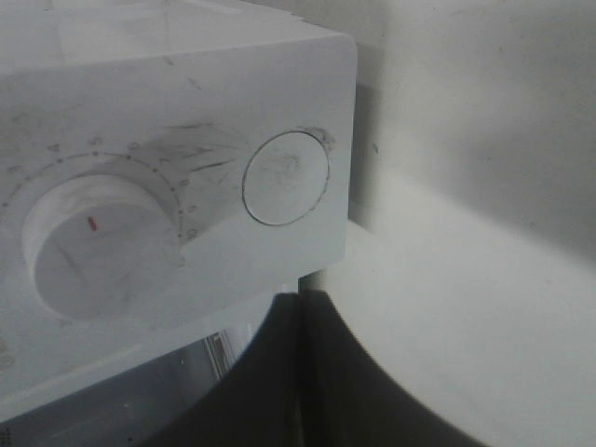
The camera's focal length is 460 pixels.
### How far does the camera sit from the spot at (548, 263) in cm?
Around 14.0cm.

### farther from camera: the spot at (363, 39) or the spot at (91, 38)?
The spot at (363, 39).

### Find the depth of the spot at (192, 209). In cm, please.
Around 14.6cm.

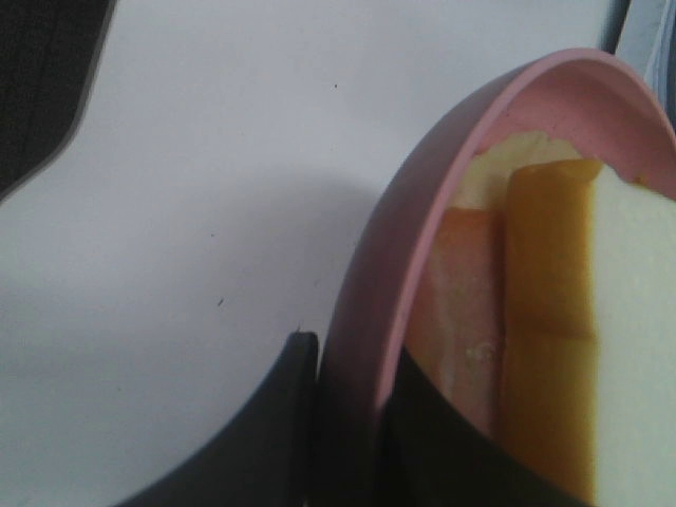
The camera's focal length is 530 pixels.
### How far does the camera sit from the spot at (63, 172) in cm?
Around 22.5cm.

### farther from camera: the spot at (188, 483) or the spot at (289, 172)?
The spot at (289, 172).

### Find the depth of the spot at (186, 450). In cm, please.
Around 27.9cm.

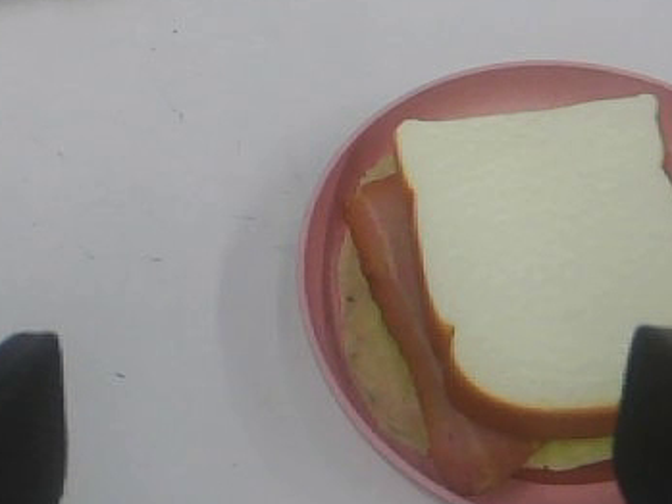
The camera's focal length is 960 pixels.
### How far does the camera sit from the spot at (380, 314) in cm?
Around 38.8cm.

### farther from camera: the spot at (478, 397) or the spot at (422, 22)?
The spot at (422, 22).

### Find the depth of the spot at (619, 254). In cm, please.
Around 34.9cm.

